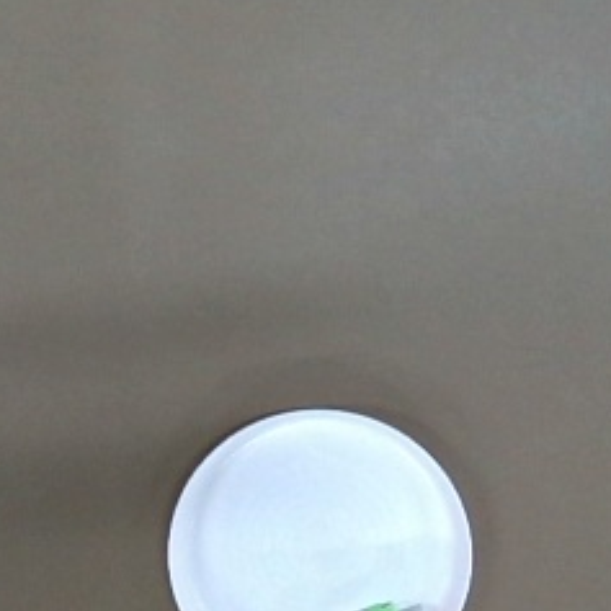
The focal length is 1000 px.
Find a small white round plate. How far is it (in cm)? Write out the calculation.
Location: (320, 514)
Endpoints: (168, 556), (470, 556)
Span in pixels = 470 - 168 = 302 px
Actual span ≈ 18.4 cm
Depth = focal length · actual span / span in pixels = 1000 · 18.4 / 302 = 60.9 cm
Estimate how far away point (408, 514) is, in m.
0.611
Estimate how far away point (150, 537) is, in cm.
62.0
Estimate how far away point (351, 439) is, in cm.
60.4
